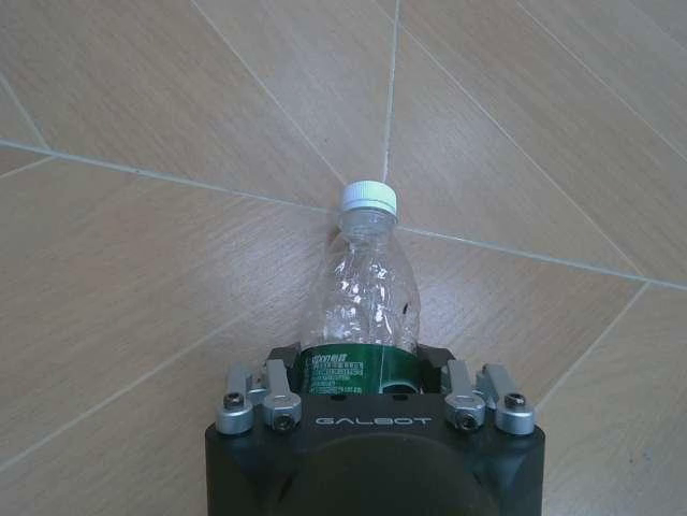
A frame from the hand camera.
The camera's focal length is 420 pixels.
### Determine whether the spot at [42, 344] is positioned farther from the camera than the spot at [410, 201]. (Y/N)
N.

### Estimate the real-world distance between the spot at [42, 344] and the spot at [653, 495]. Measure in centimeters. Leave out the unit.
35.1

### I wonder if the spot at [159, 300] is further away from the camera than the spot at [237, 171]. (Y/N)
N.

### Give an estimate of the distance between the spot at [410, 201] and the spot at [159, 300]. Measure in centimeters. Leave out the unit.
17.4

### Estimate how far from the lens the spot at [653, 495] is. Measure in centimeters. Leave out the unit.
24.7

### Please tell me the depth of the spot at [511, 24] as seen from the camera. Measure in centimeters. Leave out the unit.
40.5

